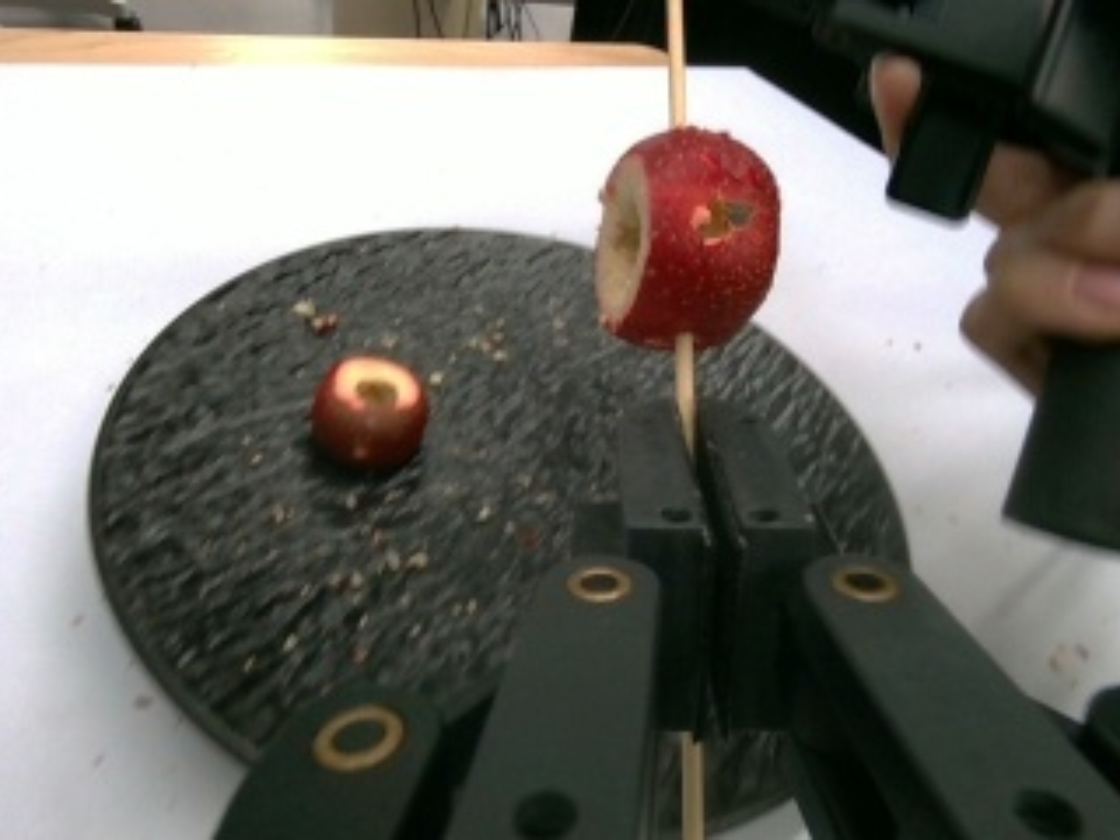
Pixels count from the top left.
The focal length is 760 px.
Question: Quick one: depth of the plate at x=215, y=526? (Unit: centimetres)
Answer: approximately 16.8 centimetres

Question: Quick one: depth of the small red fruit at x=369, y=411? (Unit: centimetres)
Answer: approximately 19.0 centimetres

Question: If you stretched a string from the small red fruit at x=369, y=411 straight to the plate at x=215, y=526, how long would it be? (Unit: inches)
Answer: approximately 1.7 inches

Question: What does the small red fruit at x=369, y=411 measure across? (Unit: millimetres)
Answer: approximately 28 millimetres

